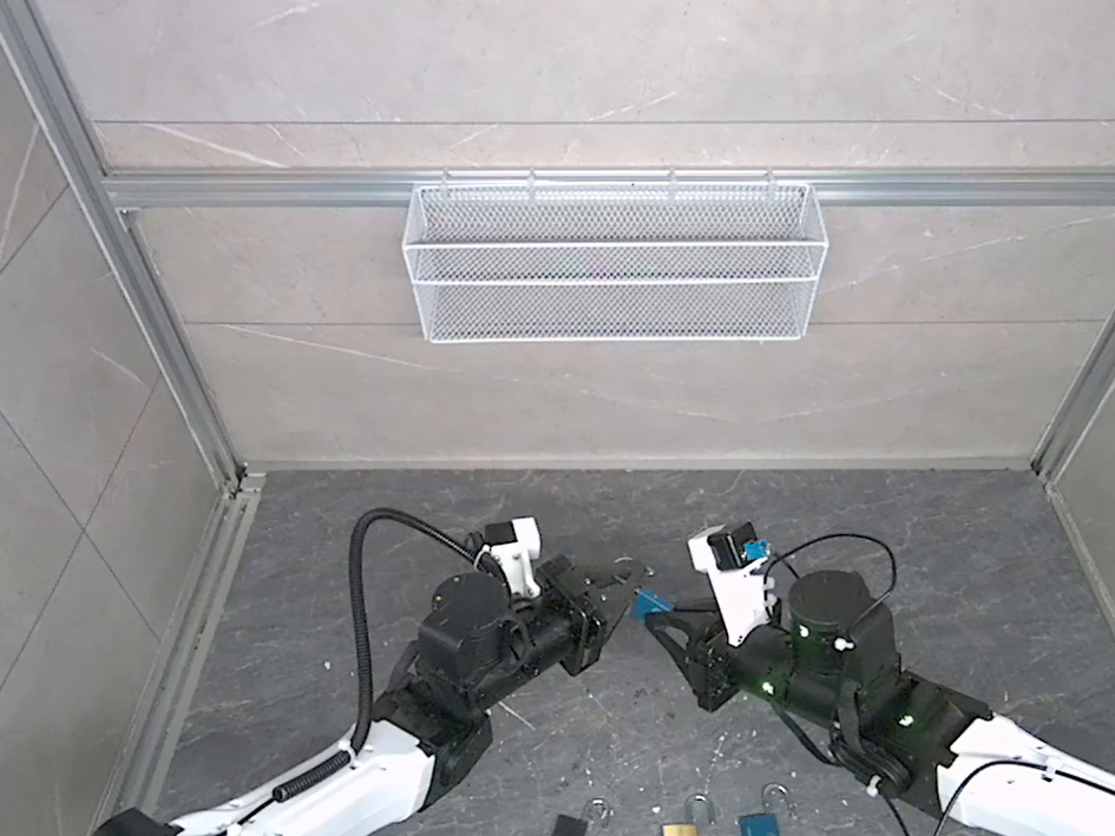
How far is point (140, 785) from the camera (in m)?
0.95
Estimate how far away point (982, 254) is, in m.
1.02
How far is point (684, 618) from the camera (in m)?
0.72
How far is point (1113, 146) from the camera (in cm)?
92.2
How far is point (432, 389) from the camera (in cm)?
116.0
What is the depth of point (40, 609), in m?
0.86
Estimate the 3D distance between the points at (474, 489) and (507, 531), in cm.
45.0
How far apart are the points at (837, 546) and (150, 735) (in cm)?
88.0
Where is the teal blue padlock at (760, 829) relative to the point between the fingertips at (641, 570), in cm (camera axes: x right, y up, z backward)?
12.9, -27.4, -10.9
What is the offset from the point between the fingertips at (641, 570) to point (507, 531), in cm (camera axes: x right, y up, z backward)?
-12.1, 3.5, 1.0
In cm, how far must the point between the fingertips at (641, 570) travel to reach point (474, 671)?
20.3
